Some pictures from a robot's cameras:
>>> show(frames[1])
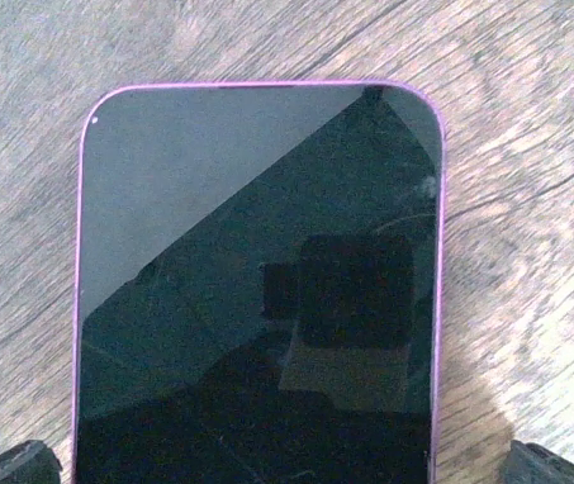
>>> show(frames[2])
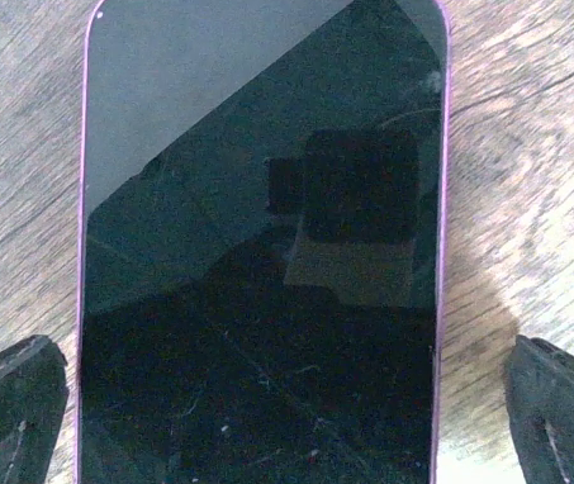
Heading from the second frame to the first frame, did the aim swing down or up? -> up
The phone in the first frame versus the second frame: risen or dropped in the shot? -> dropped
